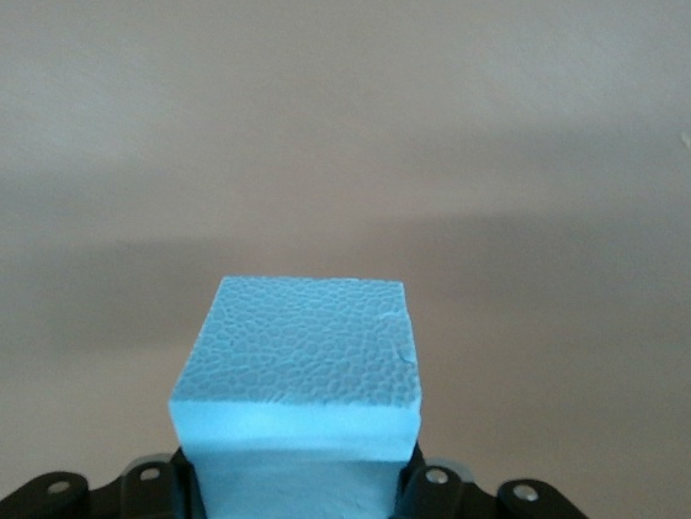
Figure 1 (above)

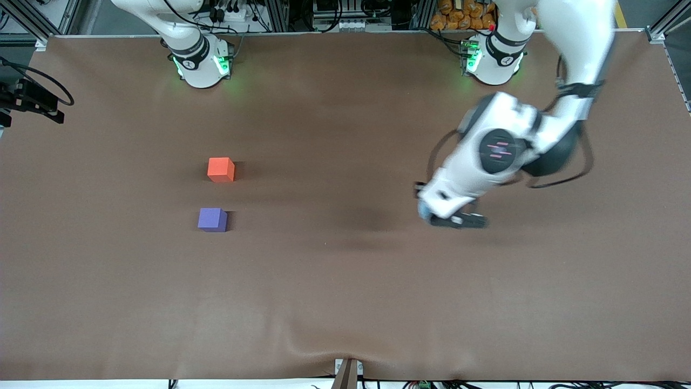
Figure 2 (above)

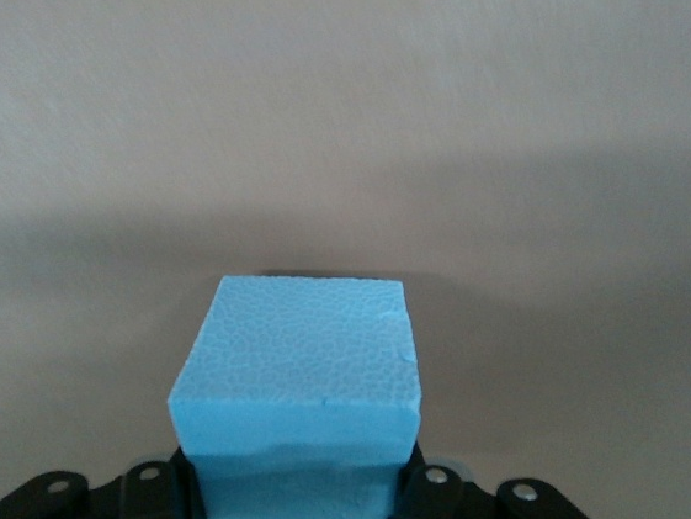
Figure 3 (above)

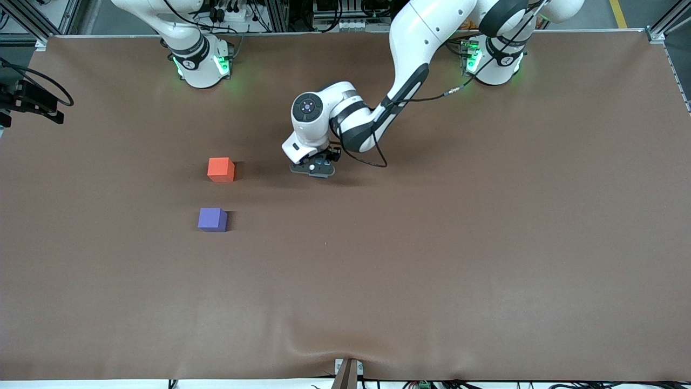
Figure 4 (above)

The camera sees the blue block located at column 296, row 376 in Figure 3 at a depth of 0.120 metres.
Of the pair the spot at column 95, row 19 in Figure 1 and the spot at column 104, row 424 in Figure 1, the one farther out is the spot at column 104, row 424 in Figure 1.
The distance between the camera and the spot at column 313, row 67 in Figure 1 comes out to 0.315 metres.
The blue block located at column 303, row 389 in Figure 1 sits 0.116 metres from the camera.
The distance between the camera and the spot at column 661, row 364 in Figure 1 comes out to 0.383 metres.
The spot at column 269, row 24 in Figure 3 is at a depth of 0.146 metres.
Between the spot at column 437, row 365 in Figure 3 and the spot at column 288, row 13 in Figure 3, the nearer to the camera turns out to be the spot at column 288, row 13 in Figure 3.
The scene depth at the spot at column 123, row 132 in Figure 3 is 0.153 metres.
